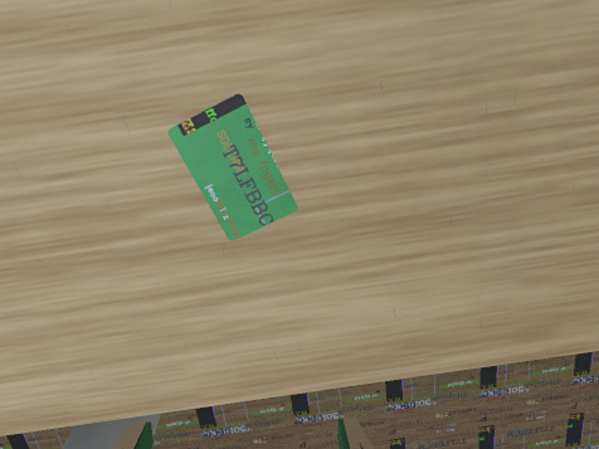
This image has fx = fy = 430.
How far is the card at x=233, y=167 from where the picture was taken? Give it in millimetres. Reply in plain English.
The z-distance from the camera to the card at x=233, y=167 is 289 mm.

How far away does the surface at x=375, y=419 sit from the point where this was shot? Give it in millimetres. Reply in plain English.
The surface at x=375, y=419 appears at a camera distance of 1154 mm.

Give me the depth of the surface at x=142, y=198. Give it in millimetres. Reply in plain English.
From where the picture was taken, the surface at x=142, y=198 is about 292 mm away.

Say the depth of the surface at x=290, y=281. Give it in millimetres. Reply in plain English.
In camera coordinates, the surface at x=290, y=281 has a depth of 319 mm.

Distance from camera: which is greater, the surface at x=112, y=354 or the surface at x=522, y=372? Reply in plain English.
When the surface at x=112, y=354 and the surface at x=522, y=372 are compared by camera distance, the farther is the surface at x=522, y=372.

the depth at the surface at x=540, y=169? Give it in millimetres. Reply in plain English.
The camera is separated from the surface at x=540, y=169 by 304 mm.

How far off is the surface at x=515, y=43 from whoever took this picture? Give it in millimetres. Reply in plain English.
The camera is separated from the surface at x=515, y=43 by 278 mm.

